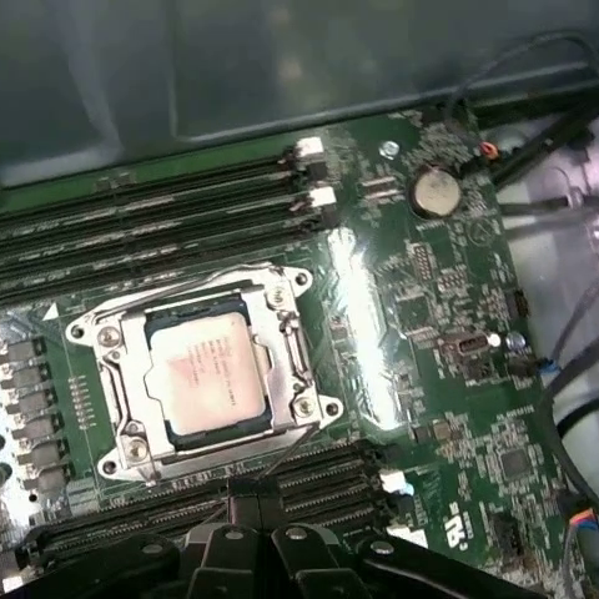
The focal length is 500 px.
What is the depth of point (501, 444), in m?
0.215
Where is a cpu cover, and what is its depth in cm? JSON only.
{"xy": [285, 348], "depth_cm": 20.1}
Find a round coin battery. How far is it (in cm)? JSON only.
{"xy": [436, 189], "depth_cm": 21.1}
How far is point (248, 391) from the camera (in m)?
0.197
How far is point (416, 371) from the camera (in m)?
0.212
